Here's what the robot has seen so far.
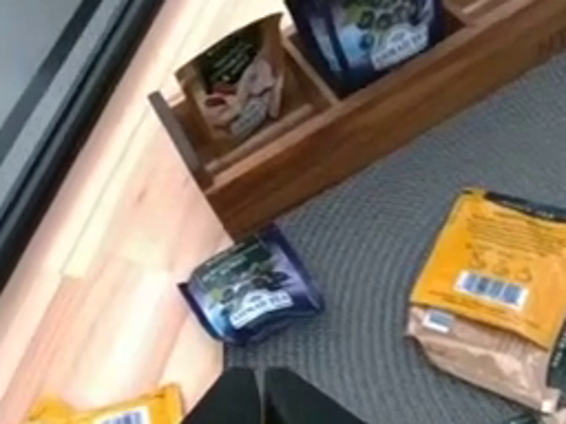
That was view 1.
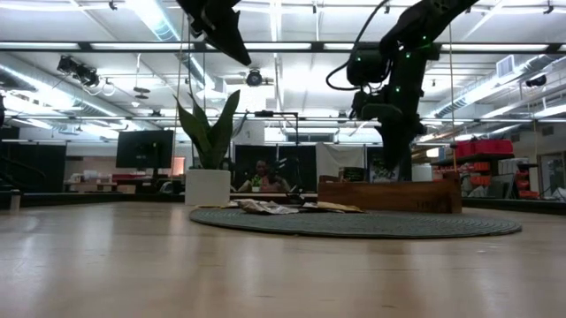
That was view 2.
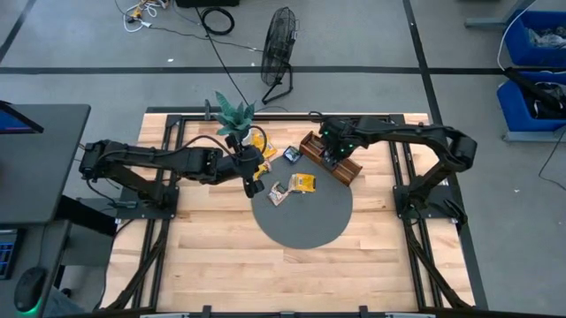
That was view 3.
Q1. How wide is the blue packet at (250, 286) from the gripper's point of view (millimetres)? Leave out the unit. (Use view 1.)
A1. 63

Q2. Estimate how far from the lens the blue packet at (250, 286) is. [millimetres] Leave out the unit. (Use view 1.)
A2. 369

